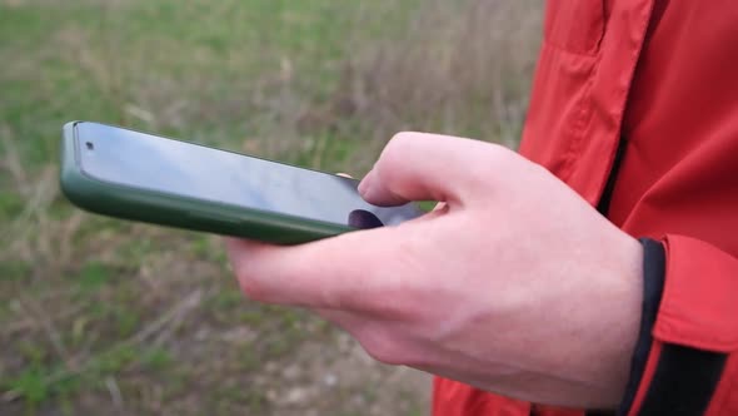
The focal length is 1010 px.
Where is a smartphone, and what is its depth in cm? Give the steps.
Position in the image: (210, 187)
Endpoints: (63, 162), (420, 214)
Apparent span = √((420 − 63)² + (214 − 162)²) = 361 px
True span ≈ 13.6 cm
Distance = focal length × true span ÷ apparent span = 1010 × 13.6 ÷ 361 = 38.0 cm
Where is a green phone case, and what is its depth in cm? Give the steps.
Position in the image: (180, 207)
Endpoints: (60, 177), (353, 229)
Apparent span = √((353 − 60)² + (229 − 177)²) = 298 px
True span ≈ 10.7 cm
Distance = focal length × true span ÷ apparent span = 1010 × 10.7 ÷ 298 = 36.3 cm
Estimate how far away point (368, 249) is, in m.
0.345
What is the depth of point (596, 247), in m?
0.336
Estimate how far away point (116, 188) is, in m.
0.357
